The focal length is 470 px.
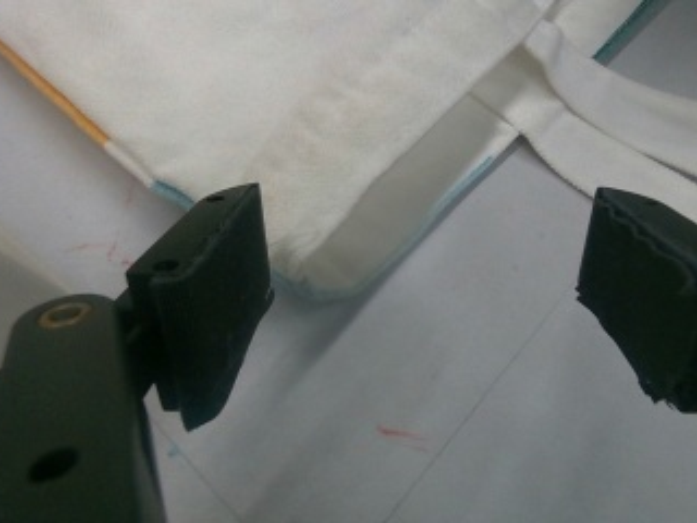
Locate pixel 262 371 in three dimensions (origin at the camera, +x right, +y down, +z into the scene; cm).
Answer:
(-2.3, 3.0, 13.0)

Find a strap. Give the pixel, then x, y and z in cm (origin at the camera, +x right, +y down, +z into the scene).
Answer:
(695, 140), at (12.3, -4.3, 15.5)

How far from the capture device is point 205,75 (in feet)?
0.559

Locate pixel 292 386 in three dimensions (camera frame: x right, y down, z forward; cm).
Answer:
(-1.4, 3.3, 12.7)

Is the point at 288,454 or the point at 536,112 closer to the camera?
the point at 288,454

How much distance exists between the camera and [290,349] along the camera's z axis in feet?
0.432

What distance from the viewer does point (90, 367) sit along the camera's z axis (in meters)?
0.066

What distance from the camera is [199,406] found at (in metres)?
0.082

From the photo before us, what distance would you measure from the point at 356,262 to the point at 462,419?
0.175ft

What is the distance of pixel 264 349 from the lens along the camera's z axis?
13.2 centimetres

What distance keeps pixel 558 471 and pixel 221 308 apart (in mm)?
93

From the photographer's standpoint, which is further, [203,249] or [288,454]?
[288,454]

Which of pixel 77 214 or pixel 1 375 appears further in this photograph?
pixel 77 214

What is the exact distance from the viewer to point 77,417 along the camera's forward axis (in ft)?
0.190

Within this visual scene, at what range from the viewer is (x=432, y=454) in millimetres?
119

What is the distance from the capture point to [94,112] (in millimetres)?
163

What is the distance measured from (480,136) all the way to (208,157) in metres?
0.091
